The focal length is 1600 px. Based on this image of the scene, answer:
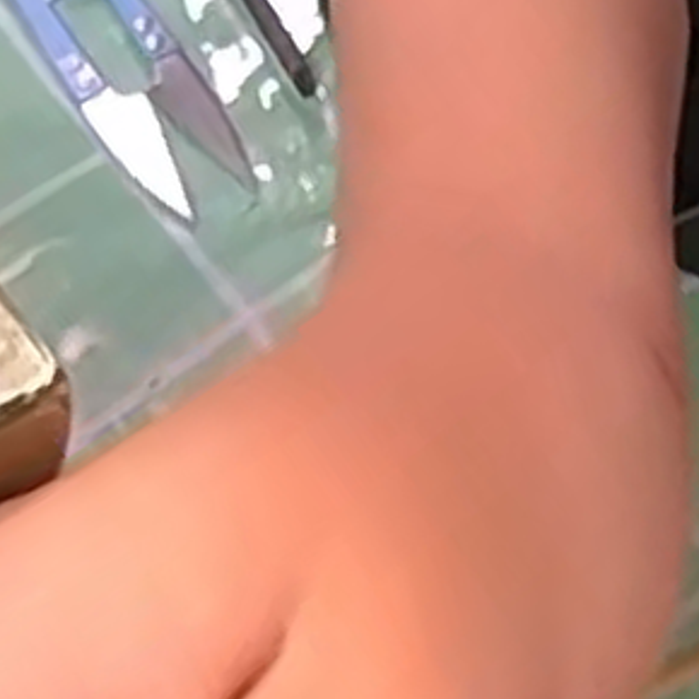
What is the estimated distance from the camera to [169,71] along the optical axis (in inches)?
13.14

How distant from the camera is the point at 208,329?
314mm

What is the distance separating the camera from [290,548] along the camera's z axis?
0.142 metres

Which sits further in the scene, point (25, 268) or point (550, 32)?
point (25, 268)

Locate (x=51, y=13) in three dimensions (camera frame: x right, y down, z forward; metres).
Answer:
(-0.062, -0.071, 0.345)

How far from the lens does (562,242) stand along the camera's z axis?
183 mm

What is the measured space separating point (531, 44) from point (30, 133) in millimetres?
155

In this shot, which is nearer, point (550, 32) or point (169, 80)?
point (550, 32)

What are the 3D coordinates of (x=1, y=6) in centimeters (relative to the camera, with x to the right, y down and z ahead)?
(-7.3, -7.3, 34.6)

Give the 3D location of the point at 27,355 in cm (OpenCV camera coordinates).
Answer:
(-3.1, 0.0, 16.4)

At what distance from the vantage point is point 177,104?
334 millimetres

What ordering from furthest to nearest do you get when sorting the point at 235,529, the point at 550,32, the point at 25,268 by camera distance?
the point at 25,268 > the point at 550,32 > the point at 235,529

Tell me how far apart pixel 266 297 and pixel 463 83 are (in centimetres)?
11.8

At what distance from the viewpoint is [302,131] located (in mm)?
330

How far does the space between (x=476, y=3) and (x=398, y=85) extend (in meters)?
0.015

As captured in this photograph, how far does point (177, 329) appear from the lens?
0.315 metres

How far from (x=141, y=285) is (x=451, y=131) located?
13.0 cm

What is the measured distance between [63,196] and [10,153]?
1.5 cm

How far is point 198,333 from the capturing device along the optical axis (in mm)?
314

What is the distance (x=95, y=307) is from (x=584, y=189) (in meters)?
0.149

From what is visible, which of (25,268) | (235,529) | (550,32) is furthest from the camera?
(25,268)

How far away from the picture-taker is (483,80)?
0.204 m
